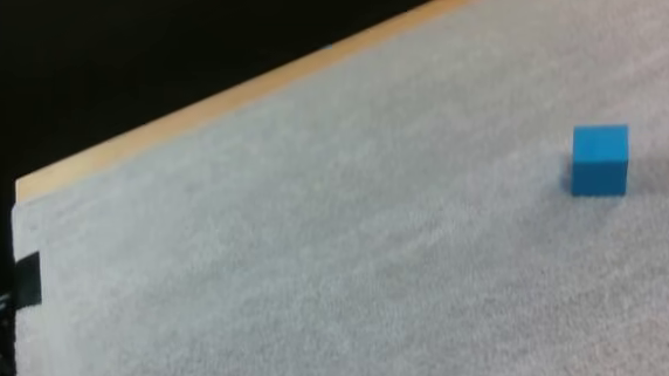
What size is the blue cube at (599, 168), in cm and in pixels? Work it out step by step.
True size ≈ 5.3 cm
Edges: (599, 127), (599, 195)
Size in pixels = 195 − 127 = 68 px
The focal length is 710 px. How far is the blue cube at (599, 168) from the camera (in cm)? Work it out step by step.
Distance from the camera = focal length × true size ÷ size in pixels = 710 × 5.3 ÷ 68 = 55.3 cm
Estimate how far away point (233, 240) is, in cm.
65.5
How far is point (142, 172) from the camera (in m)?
0.762
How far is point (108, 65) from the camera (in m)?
1.065
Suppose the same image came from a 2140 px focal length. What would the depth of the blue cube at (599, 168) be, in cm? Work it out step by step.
Distance from the camera = focal length × true size ÷ size in pixels = 2140 × 5.3 ÷ 68 = 166.8 cm
